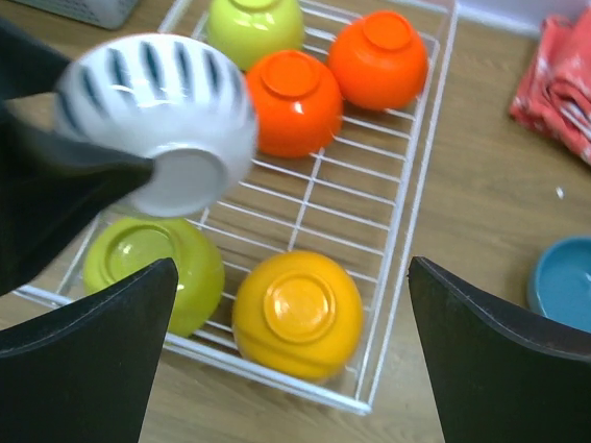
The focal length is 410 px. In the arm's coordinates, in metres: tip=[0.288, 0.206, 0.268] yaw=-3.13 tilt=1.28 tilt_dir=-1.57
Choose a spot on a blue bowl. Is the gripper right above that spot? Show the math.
Blue bowl: pixel (583, 285)
Going straight down, the gripper lands at: (291, 328)
Gap right in the image ~ 0.293 m
Gap up in the image ~ 0.053 m
Image right, in the arm's axes = (cos(yaw), sin(yaw)) = (cos(-3.13), sin(-3.13)) = (-1.000, -0.012)
Image up, in the arm's axes = (-sin(yaw), cos(yaw)) = (0.012, -1.000)
Move = gap right * image right + gap up * image up = 0.293 * (-1.000, -0.012) + 0.053 * (0.012, -1.000) = (-0.292, -0.057) m
Target = tip + move = (0.288, 0.206) + (-0.292, -0.057) = (-0.004, 0.149) m
Length of the move = sqrt((-0.292)**2 + (-0.057)**2) = 0.298 m
Lined up (within 0.02 m)? 0.298 >= 0.02, so no
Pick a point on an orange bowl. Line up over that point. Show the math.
Orange bowl: pixel (377, 58)
Going straight down, the gripper lands at: (291, 328)
Gap right in the image ~ 0.084 m
Gap up in the image ~ 0.256 m
Image right, in the arm's axes = (cos(yaw), sin(yaw)) = (cos(-3.13), sin(-3.13)) = (-1.000, -0.012)
Image up, in the arm's axes = (-sin(yaw), cos(yaw)) = (0.012, -1.000)
Move = gap right * image right + gap up * image up = 0.084 * (-1.000, -0.012) + 0.256 * (0.012, -1.000) = (-0.081, -0.257) m
Target = tip + move = (0.288, 0.206) + (-0.081, -0.257) = (0.207, -0.051) m
Length of the move = sqrt((-0.081)**2 + (-0.257)**2) = 0.269 m
Lined up to begin with (within 0.02 m)? 0.269 >= 0.02, so no
